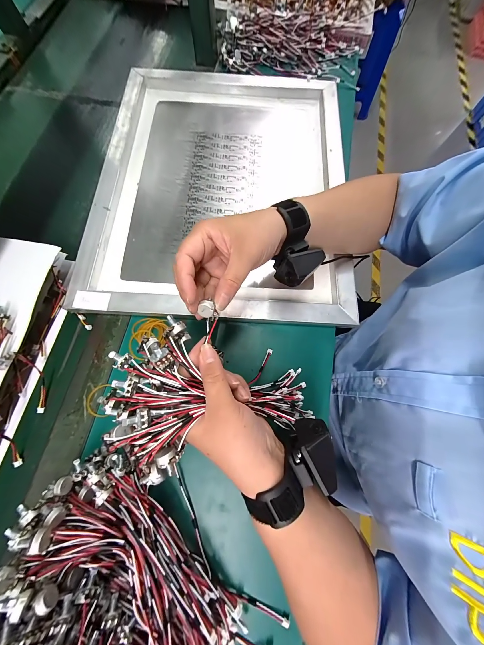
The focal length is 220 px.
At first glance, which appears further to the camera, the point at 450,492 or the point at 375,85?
the point at 375,85

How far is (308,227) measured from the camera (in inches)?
9.66

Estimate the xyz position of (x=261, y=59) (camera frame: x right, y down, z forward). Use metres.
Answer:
(0.042, -0.561, 0.470)

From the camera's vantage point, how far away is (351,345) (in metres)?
0.331

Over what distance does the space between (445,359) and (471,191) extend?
16.5cm

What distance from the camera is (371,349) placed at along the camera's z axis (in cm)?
27.7

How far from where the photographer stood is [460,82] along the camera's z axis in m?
1.523

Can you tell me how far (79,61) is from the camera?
63.0cm

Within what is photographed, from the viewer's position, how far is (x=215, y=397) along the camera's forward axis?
0.593ft

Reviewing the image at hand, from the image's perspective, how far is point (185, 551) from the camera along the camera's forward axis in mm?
232

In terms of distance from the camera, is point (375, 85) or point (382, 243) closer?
point (382, 243)

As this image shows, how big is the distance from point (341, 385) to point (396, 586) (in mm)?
187

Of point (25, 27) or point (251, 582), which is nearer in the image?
point (251, 582)

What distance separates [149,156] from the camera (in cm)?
40.4

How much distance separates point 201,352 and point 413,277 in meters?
0.275

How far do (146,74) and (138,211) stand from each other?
0.303 meters

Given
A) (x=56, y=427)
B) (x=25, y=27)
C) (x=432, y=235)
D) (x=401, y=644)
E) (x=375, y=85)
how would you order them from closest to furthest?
1. (x=401, y=644)
2. (x=432, y=235)
3. (x=56, y=427)
4. (x=25, y=27)
5. (x=375, y=85)

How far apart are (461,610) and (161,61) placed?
0.857 metres

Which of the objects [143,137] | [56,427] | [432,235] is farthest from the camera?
[143,137]

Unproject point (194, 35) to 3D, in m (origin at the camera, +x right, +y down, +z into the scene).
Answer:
(-0.095, -0.573, 0.442)

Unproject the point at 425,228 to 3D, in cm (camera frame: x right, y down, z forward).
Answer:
(20.9, -10.6, 25.0)

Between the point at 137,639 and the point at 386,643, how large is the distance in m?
0.221

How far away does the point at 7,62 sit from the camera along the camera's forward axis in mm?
465
